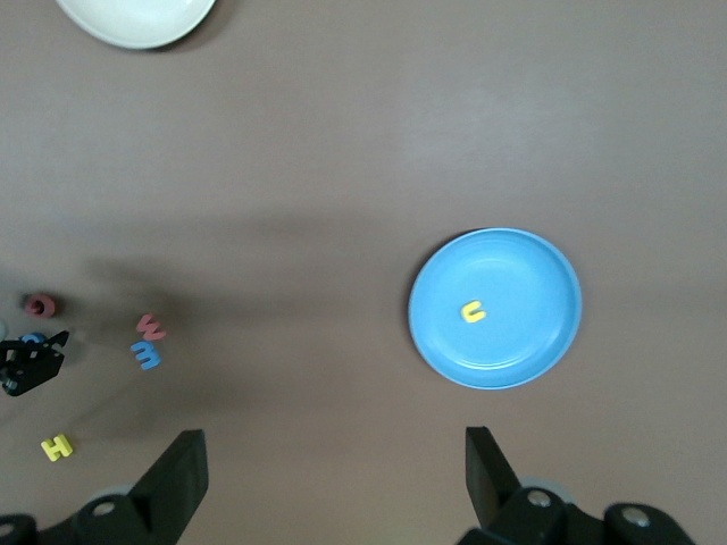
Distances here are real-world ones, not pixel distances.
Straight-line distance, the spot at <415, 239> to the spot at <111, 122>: 0.378 metres.
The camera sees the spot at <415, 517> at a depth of 0.610 metres.
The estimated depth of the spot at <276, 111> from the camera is 0.496 metres.
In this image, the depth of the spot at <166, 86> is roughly 0.494 metres.
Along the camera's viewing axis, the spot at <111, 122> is 0.504 metres out.
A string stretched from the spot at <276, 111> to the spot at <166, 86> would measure 0.128 metres.
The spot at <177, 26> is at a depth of 0.466 metres.
